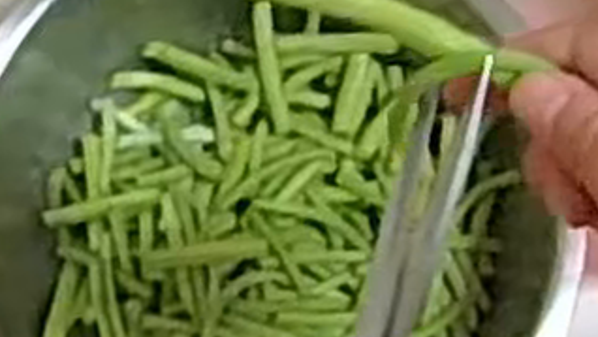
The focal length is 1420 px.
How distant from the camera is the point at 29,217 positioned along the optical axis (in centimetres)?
68.8

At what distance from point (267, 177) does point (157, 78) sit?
0.081 m

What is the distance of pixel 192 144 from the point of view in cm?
69.4

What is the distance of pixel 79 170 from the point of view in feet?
2.280

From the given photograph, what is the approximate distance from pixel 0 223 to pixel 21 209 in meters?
0.012

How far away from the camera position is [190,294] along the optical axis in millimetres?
672

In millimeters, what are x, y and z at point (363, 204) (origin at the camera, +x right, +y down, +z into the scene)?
(32, 17, 689)

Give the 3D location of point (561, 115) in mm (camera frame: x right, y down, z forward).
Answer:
(60, -12, 324)

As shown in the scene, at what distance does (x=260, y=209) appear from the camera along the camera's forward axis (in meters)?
0.678

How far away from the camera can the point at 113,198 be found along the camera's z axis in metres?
0.693

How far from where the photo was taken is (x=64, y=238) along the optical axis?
693 mm

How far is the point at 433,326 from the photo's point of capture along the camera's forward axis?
2.212ft

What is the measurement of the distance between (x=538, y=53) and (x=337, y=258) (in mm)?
356

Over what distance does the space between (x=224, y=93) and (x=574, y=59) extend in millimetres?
399

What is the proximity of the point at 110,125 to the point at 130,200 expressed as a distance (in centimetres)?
4.0

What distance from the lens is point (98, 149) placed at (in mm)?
698

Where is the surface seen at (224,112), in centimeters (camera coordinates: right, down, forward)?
(-3.6, -2.7, 69.7)

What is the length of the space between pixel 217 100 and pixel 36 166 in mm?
94
